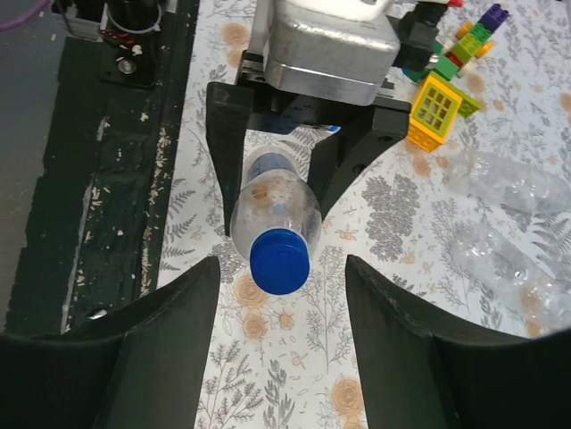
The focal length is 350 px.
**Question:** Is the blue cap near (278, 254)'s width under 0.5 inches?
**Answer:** No.

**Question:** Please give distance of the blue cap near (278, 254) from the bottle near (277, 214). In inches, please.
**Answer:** 1.4

